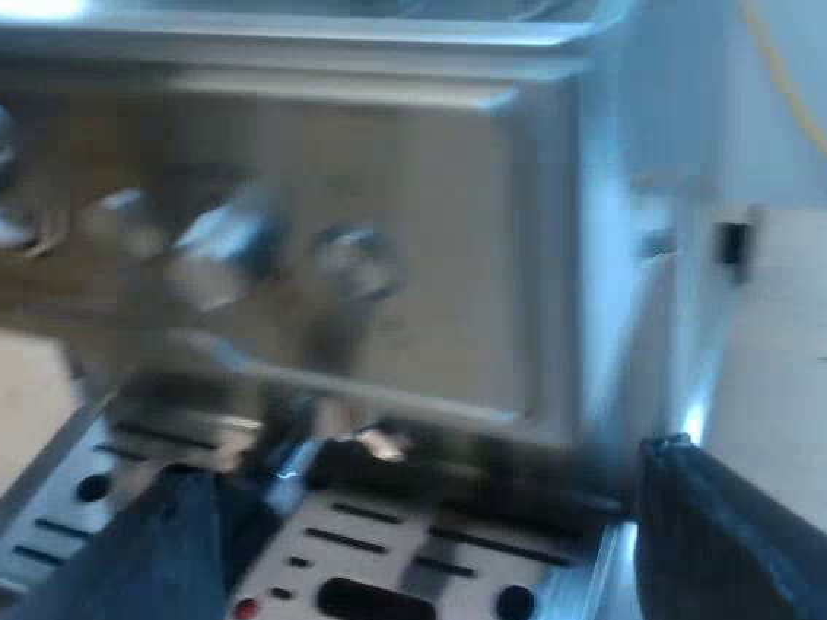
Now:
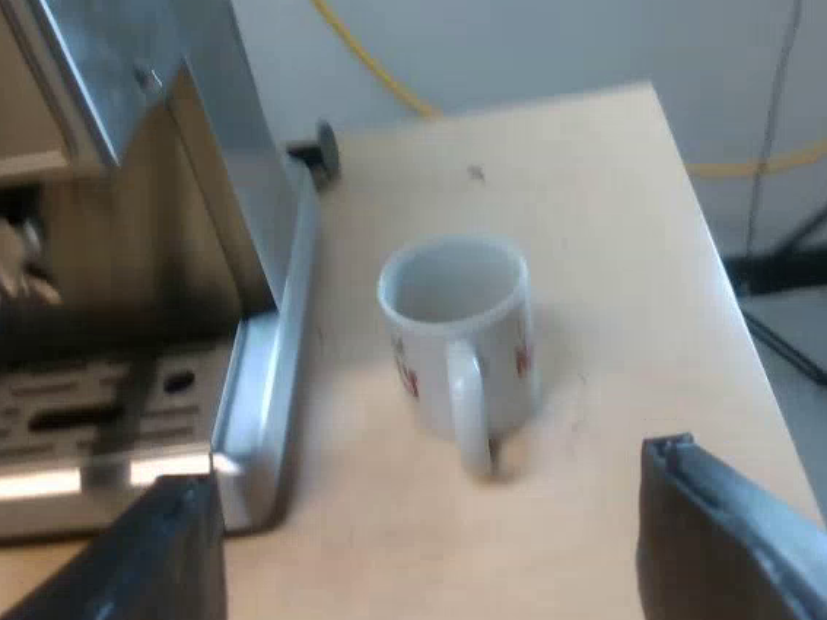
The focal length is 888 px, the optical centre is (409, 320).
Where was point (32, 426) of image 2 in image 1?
[321, 600]
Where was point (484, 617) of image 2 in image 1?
out of view
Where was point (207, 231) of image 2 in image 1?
[615, 413]
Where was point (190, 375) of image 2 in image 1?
[530, 600]
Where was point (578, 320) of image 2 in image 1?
out of view
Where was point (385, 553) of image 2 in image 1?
out of view
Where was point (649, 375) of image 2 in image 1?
out of view
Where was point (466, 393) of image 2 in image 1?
out of view
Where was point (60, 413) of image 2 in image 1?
[357, 592]
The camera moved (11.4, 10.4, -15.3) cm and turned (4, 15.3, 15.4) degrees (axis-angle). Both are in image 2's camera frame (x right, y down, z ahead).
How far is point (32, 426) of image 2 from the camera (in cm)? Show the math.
Same point in image 1: (321, 600)
Lens distortion: small
Corrected for the turn = (321, 600) rotated by (-4, -15.3, -15.4) degrees = (162, 734)
Shift in y = 734 - 426 = 308 px
Pixels from centre = 734 - 320 = 414 px
Depth = (focal length * move down - pixels from centre * move ahead) / shift = (888 * 10.4 - 414 * (-15.3)) / 308 = (9235.2 - (-6334.2)) / 308 = 15569.4 / 308 = 50.5 cm
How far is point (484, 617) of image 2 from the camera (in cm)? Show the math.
Same point in image 1: out of view, so can't triangulate
Depth by eye ≈ 43.0 cm
